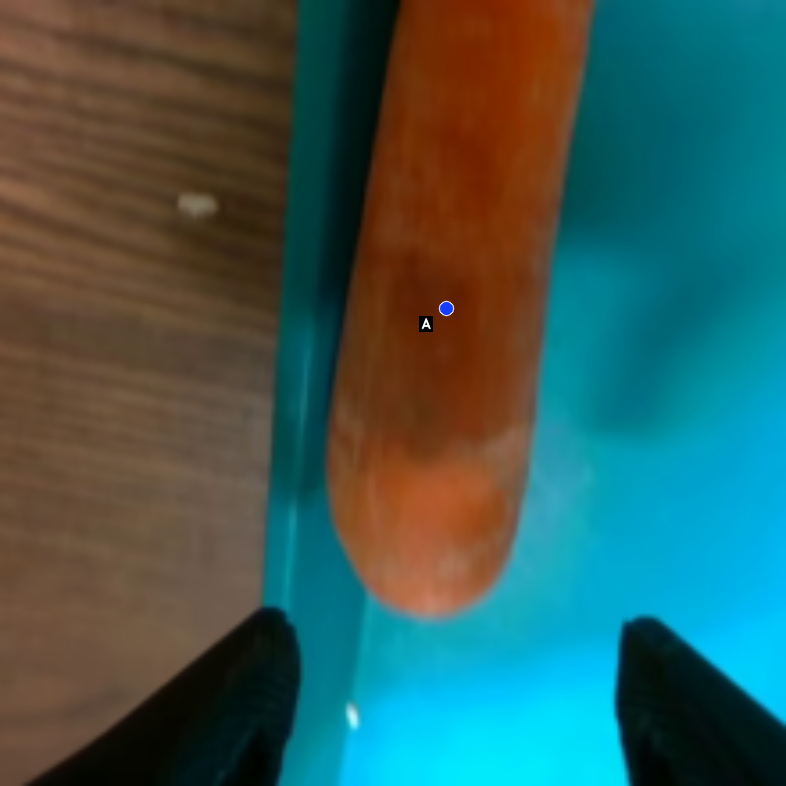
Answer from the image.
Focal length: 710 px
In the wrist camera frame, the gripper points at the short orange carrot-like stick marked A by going up.
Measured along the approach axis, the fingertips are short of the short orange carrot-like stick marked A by 8 millimeters.
